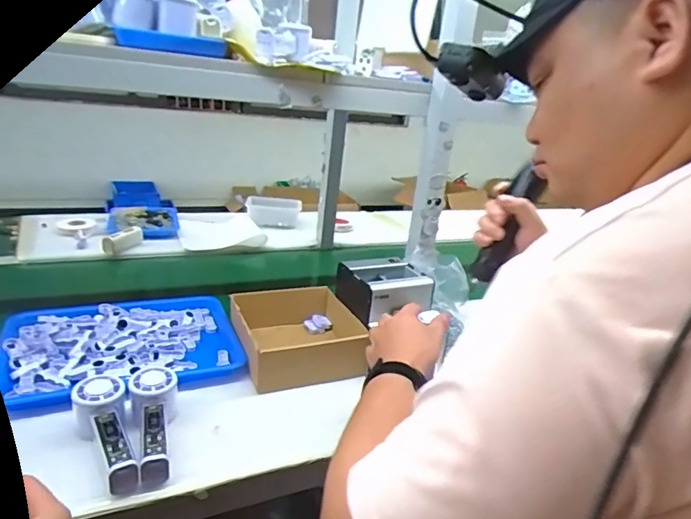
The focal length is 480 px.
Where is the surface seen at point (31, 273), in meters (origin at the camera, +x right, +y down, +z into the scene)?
(-0.730, 0.031, 1.110)

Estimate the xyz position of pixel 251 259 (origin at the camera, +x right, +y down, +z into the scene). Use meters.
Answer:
(-0.258, 0.001, 1.312)

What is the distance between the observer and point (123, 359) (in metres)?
0.73

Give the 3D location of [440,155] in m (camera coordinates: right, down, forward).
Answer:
(0.180, -0.197, 0.899)

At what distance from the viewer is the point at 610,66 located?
0.37 metres

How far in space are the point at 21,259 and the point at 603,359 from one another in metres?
1.23

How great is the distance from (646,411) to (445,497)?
0.395ft

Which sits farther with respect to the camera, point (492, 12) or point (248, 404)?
point (492, 12)

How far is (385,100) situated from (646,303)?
0.69 metres

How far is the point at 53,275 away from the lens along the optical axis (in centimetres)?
112.9

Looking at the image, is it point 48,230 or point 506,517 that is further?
point 48,230

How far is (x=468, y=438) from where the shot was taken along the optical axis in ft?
0.91

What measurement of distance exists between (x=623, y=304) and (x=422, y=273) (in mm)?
588

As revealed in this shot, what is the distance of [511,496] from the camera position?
261 millimetres

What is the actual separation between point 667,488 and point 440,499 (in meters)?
0.12

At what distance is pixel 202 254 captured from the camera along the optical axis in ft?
4.08

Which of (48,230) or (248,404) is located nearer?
(248,404)

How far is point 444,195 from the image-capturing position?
3.001ft

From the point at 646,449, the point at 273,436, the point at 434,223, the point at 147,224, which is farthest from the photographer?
the point at 147,224

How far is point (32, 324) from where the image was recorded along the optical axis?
777 mm

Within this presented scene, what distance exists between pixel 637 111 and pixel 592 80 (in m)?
0.04

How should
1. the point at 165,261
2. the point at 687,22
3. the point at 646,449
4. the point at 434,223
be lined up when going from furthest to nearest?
the point at 165,261
the point at 434,223
the point at 687,22
the point at 646,449

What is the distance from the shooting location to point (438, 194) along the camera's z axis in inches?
35.81
